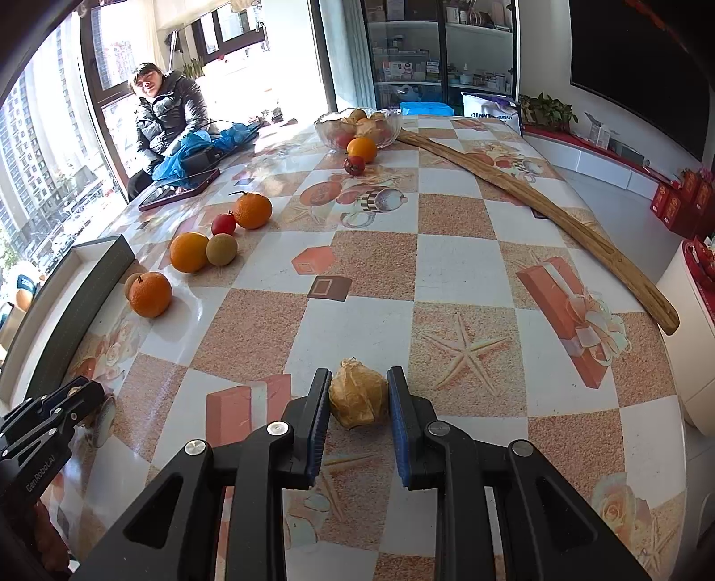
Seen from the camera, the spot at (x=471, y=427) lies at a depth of one hundred eight millimetres.
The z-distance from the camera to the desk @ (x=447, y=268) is one hundred seventy-one millimetres.
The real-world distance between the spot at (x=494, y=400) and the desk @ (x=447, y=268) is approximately eighty-nine millimetres.
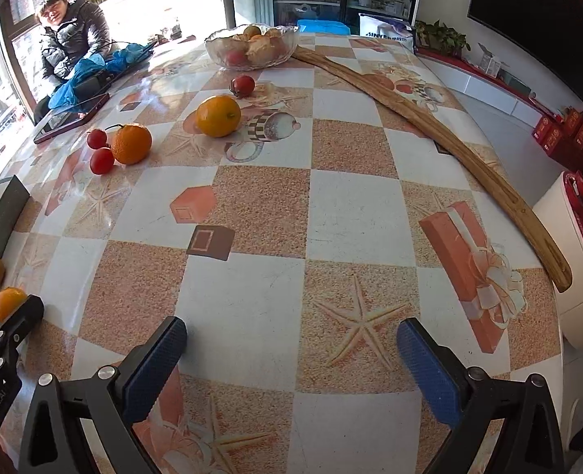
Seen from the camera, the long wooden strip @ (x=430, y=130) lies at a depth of one hundred seventy-nine millimetres.
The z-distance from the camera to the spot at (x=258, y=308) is one hundred fifteen millimetres.
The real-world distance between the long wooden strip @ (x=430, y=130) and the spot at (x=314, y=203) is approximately one hundred thirty-two millimetres.
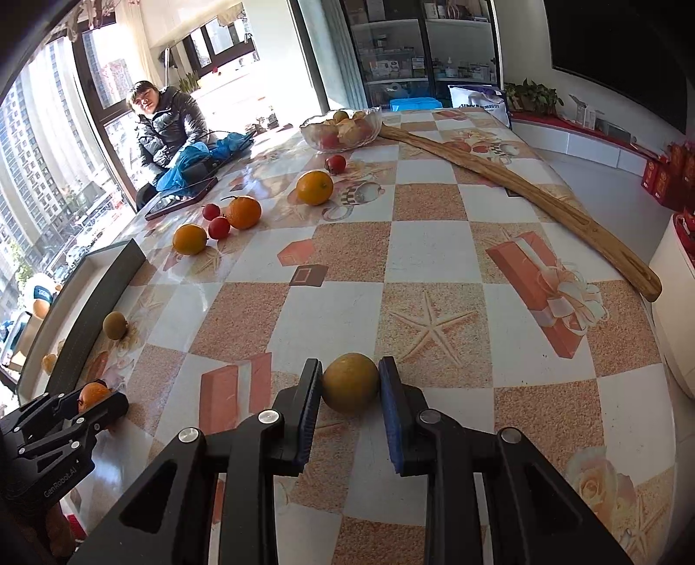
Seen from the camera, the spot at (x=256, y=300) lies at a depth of one hundred seventy-nine millimetres.
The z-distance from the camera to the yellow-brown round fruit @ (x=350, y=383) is one hundred three millimetres.
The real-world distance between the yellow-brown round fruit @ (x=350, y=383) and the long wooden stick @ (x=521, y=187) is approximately two hundred eighteen millimetres.
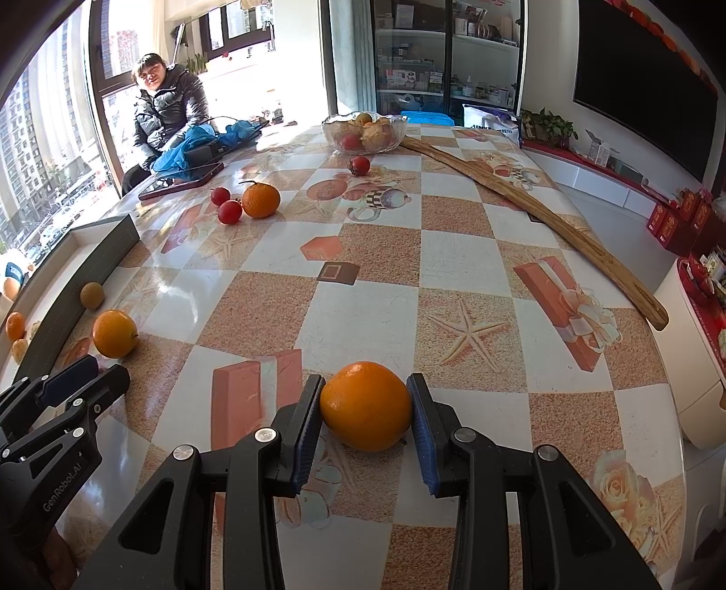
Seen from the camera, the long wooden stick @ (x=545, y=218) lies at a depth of two hundred twelve millimetres.
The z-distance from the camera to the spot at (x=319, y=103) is one thousand one hundred eighty-seven millimetres.
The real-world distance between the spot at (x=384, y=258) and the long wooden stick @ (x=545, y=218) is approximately one hundred sixty-four millimetres.
